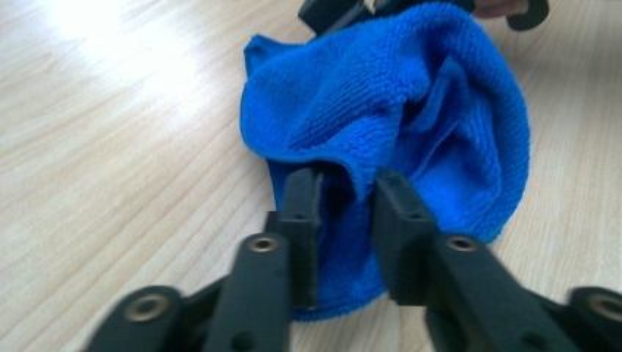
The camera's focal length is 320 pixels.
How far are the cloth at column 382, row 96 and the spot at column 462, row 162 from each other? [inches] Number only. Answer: 1.7
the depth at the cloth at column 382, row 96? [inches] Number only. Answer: 3.9
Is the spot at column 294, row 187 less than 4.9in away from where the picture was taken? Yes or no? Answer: yes
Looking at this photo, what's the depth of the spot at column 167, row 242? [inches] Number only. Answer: 5.6
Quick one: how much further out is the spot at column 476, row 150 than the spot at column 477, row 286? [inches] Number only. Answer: 2.1
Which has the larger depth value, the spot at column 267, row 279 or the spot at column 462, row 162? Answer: spot at column 462, row 162
